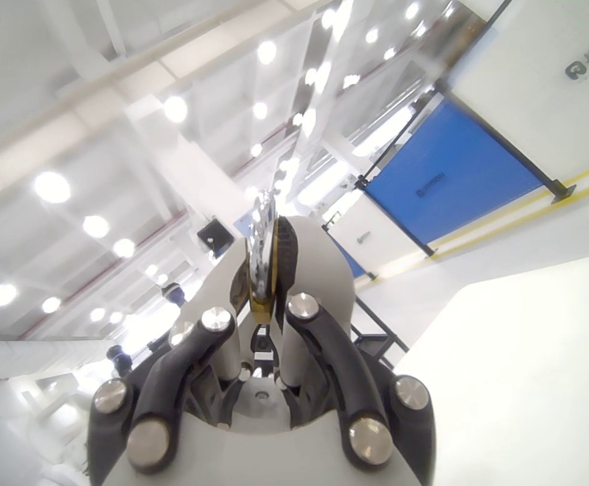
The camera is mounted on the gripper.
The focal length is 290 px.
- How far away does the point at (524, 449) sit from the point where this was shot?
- It's roughly 0.29 m from the lens.
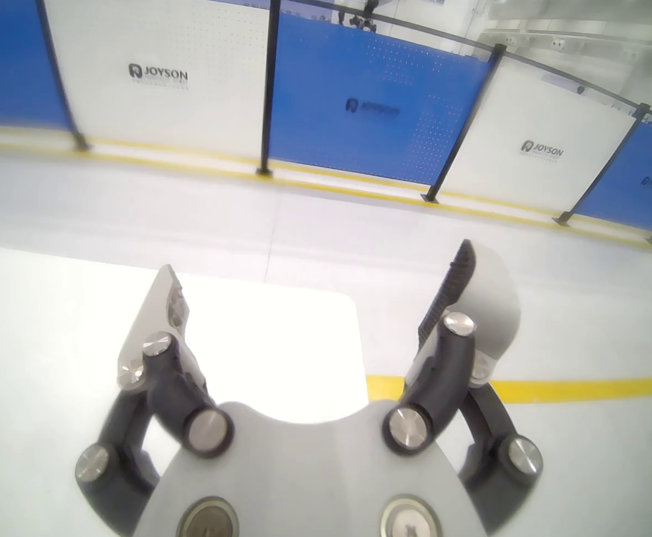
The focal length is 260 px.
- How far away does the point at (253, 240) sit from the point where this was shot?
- It's roughly 1.48 m from the lens.
